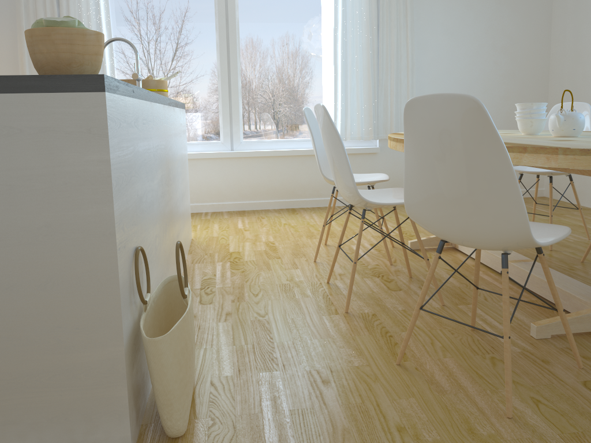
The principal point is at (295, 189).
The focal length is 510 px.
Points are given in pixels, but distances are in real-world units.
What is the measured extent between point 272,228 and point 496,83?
2647 millimetres

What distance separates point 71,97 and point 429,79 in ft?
13.5

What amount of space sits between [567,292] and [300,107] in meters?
3.06

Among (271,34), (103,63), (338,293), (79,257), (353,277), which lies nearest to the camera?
(79,257)

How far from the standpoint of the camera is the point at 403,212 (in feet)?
14.5

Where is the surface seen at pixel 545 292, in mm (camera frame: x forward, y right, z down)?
(2286, 1117, 461)

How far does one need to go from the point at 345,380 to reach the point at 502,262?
24.3 inches

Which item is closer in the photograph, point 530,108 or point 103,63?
point 530,108

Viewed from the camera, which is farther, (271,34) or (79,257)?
(271,34)

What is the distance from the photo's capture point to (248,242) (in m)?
3.49

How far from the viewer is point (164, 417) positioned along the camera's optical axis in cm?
130

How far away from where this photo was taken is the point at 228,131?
4.65m

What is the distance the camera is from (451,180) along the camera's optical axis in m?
1.46

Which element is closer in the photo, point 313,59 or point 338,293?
point 338,293

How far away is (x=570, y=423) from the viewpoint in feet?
4.57

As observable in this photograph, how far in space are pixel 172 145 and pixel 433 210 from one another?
1.49 meters

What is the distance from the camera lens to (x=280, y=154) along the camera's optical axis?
4632mm

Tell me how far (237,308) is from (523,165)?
1.32 metres

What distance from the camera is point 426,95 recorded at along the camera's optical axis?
1446 mm

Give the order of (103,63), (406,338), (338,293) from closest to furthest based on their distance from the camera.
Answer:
(406,338) < (338,293) < (103,63)

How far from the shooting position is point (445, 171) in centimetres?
147

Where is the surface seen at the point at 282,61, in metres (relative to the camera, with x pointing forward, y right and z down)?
(4.66, -0.12, -1.17)

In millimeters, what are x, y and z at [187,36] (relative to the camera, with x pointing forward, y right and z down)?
(4518, -952, -1356)
